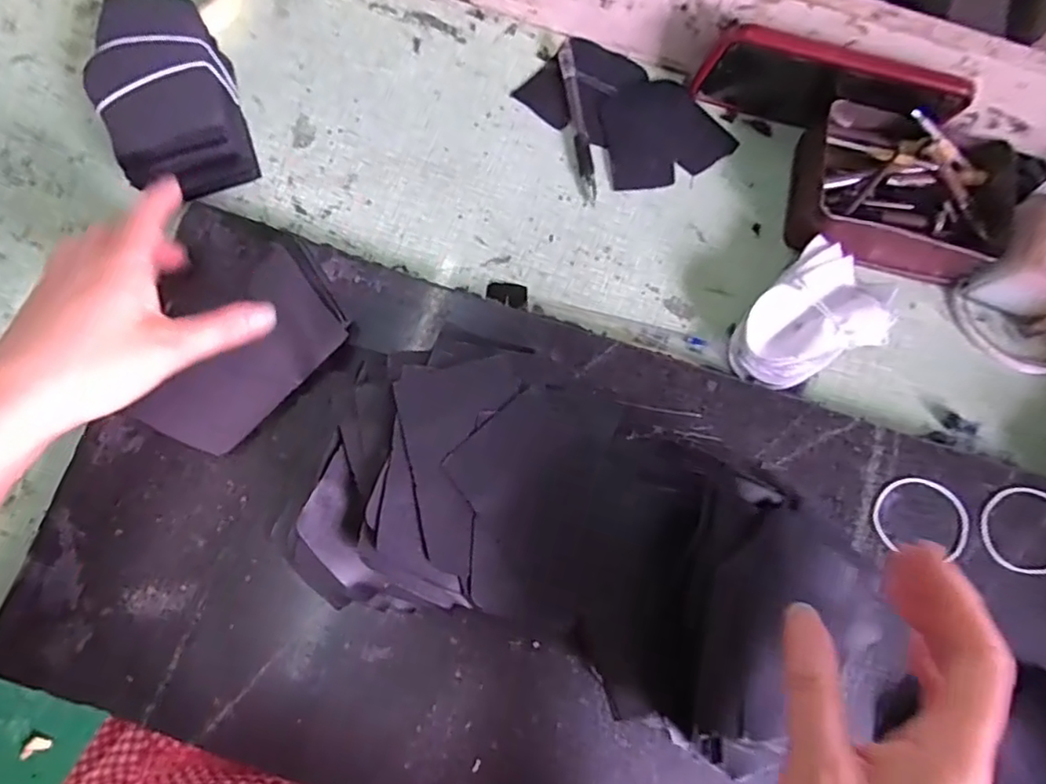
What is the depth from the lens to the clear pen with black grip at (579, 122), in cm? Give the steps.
Edges: (563, 42), (591, 203)
Physical size across the view ≈ 11.8 cm
Size in pixels = √((591 − 563)² + (203 − 42)²) = 163 px
Focal length ≈ 610 px
Depth = focal length × physical size ÷ size in pixels = 610 × 11.8 ÷ 163 = 44.2 cm
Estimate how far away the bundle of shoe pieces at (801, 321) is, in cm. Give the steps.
Edges: (852, 257), (743, 378)
Physical size across the view ≈ 10.7 cm
Size in pixels = √((852 − 743)² + (378 − 257)²) = 163 px
Depth = focal length × physical size ÷ size in pixels = 610 × 10.7 ÷ 163 = 40.0 cm
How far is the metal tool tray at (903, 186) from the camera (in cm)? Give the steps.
Edges: (790, 182), (1013, 219)
Physical size across the view ≈ 15.3 cm
Size in pixels = √((1013 − 790)² + (219 − 182)²) = 226 px
Depth = focal length × physical size ÷ size in pixels = 610 × 15.3 ÷ 226 = 41.3 cm
